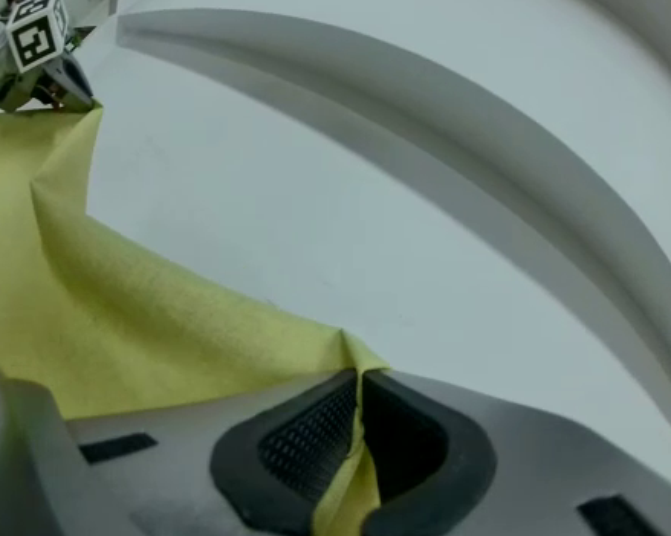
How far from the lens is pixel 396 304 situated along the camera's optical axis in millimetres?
376

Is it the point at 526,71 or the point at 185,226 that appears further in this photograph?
the point at 185,226

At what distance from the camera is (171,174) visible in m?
0.496

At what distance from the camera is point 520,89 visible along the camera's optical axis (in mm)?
234

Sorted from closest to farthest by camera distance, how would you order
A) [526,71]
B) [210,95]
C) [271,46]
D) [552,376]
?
[526,71] → [552,376] → [271,46] → [210,95]

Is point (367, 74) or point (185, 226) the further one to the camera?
point (185, 226)

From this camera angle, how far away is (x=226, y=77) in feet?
1.692

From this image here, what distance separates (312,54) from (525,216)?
584 millimetres

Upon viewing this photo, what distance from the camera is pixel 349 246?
0.402m

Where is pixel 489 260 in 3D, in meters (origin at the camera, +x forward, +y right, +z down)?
(0.355, 0.274, -0.010)

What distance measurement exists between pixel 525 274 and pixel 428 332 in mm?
213

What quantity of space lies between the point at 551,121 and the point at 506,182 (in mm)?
155

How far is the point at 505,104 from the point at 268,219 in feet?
1.489

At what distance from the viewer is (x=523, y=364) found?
320 millimetres

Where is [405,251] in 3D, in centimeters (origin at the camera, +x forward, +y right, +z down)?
(38.4, 12.1, -2.8)

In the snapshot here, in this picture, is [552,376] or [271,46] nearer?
[552,376]

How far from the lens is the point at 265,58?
1.646ft

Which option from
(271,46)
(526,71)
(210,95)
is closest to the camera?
(526,71)

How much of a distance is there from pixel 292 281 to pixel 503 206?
42.3cm

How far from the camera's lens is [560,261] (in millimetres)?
326

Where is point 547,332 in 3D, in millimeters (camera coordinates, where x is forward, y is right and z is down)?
(317, 388, 129)

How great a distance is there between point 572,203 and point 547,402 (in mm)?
381

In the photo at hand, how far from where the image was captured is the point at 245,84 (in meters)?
0.498
